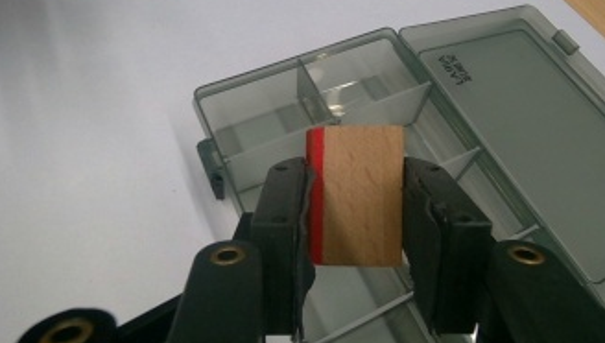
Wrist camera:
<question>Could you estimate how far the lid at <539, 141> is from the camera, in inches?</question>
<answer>9.9 inches</answer>
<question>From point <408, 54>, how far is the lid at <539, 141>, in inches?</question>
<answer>4.0 inches</answer>
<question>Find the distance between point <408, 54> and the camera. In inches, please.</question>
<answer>9.7 inches</answer>
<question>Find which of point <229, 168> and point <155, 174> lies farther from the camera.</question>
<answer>Point <155, 174></answer>
